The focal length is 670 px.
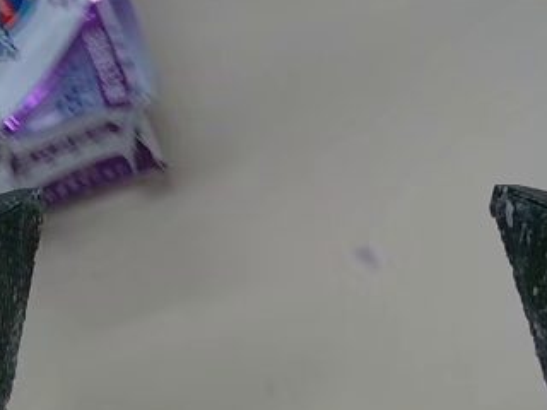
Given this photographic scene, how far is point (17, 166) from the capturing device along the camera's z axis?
0.533ft

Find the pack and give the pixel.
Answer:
(16, 24)

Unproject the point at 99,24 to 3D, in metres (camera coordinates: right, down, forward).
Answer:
(-0.047, -0.049, 0.176)

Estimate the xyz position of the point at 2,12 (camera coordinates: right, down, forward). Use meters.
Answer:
(-0.074, -0.052, 0.172)

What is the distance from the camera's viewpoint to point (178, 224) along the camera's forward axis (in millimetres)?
189

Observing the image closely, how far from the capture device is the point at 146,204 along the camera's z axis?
19.1 centimetres

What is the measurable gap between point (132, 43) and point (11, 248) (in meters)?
0.103

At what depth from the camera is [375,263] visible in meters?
0.181

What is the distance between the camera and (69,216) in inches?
7.34

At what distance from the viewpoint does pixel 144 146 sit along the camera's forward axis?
182 millimetres

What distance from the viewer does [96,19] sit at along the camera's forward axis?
17.6cm

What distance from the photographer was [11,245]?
0.087 metres
